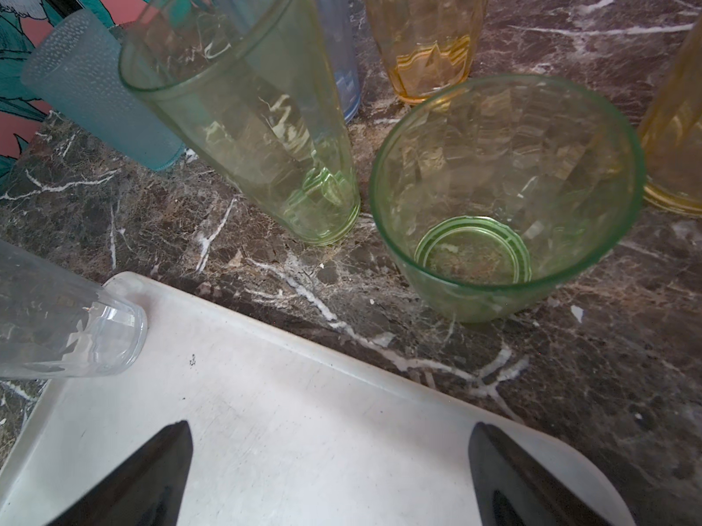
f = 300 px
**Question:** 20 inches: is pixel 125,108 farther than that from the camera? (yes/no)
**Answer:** No

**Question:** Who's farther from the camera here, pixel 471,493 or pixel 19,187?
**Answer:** Pixel 19,187

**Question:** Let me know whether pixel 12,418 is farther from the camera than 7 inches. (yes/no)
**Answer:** Yes

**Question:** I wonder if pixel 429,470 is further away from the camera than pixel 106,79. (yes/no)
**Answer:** No

